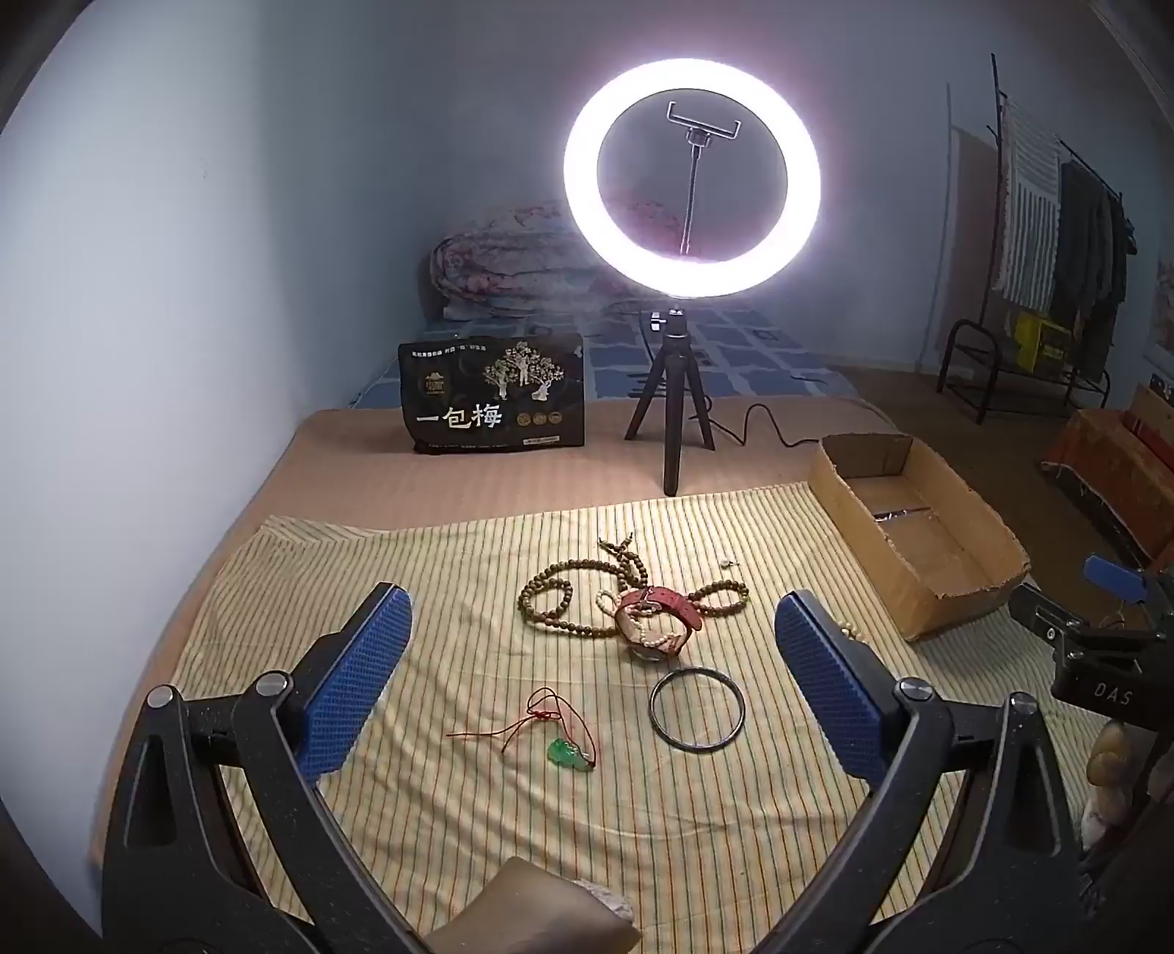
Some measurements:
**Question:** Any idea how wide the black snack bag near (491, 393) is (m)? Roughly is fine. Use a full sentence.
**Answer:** Measured across, the black snack bag near (491, 393) comes to 0.15 m.

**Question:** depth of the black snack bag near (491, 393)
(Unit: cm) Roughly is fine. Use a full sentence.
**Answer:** The z-distance from the camera to the black snack bag near (491, 393) is 56 cm.

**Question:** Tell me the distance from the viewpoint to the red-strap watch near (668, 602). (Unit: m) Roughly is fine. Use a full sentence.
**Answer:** Looking through the camera, the red-strap watch near (668, 602) is about 0.31 m away.

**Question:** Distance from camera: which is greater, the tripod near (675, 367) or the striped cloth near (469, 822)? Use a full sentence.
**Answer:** Between the tripod near (675, 367) and the striped cloth near (469, 822), the more distant from the lens is the tripod.

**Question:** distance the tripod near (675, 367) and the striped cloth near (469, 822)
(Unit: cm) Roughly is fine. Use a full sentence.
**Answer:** The segment joining the tripod near (675, 367) and the striped cloth near (469, 822) has a length of 47 cm.

